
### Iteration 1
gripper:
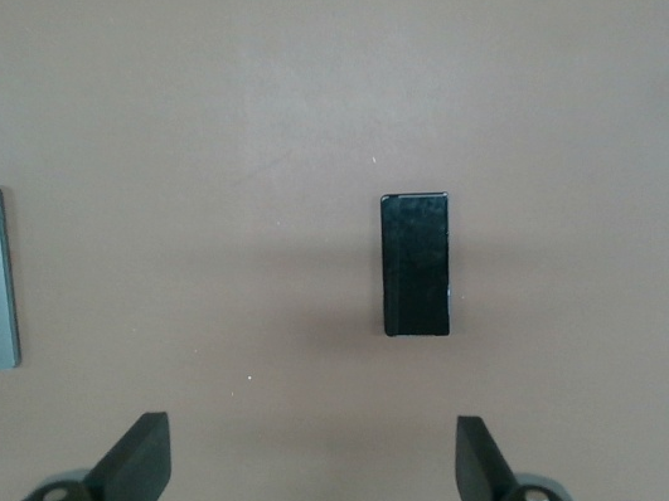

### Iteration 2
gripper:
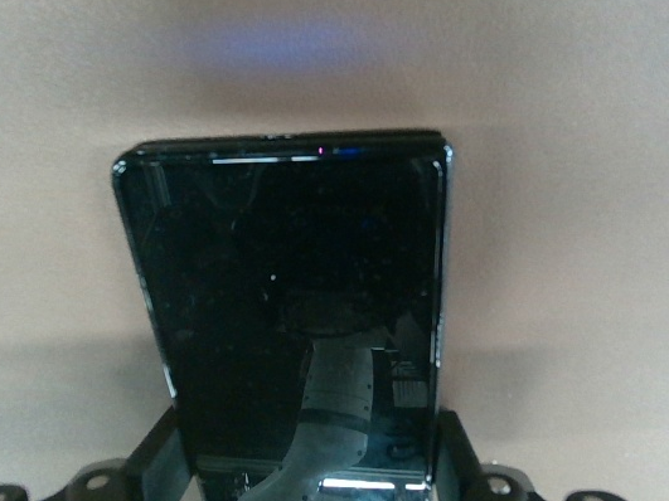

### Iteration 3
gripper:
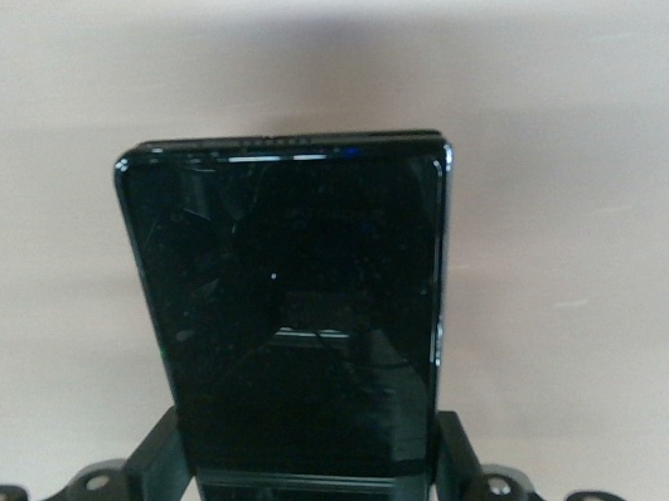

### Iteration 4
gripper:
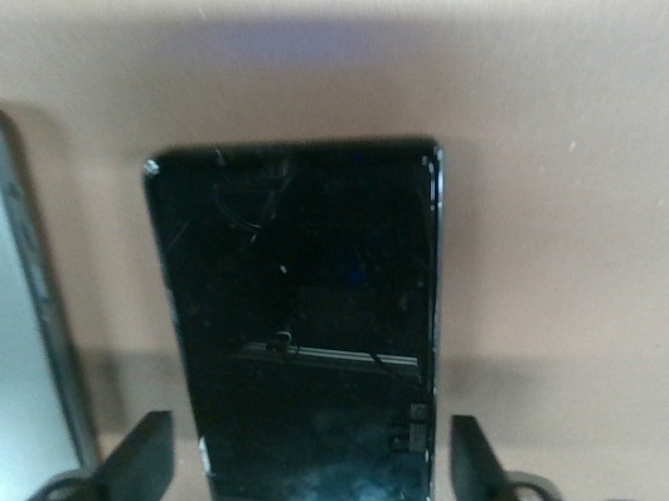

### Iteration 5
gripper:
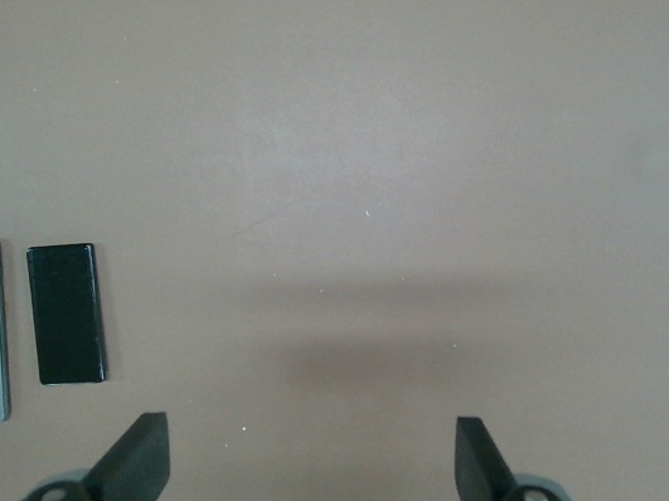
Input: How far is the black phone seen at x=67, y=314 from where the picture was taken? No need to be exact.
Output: 55 centimeters
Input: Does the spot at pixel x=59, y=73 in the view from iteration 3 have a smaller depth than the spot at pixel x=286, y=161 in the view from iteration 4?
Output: No
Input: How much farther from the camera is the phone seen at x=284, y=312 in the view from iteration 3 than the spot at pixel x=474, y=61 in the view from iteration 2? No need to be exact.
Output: 2 centimeters
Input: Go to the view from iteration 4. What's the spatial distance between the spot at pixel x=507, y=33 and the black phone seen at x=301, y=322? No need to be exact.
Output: 8 centimeters
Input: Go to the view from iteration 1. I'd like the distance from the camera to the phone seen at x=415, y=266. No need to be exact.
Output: 53 centimeters
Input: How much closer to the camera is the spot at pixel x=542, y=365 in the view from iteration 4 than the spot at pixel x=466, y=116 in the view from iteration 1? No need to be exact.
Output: 36 centimeters
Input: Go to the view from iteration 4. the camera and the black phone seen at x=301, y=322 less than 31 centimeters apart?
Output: Yes
